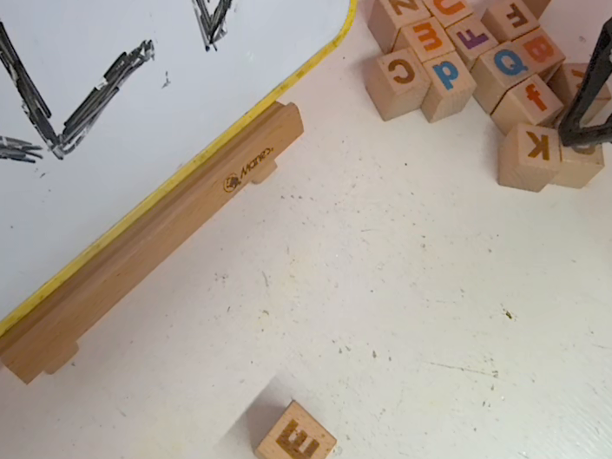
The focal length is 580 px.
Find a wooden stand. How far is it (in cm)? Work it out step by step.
Pixel: (36, 347)
Edges: (10, 369), (301, 121)
Size in the image = √((301 − 10)² + (369 − 121)²) = 382 px
Physical size ≈ 18.8 cm
Depth = focal length × physical size / size in the image = 580 × 18.8 / 382 = 28.5 cm
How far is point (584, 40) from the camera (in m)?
0.46
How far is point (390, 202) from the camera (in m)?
0.38
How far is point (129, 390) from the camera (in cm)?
31.4
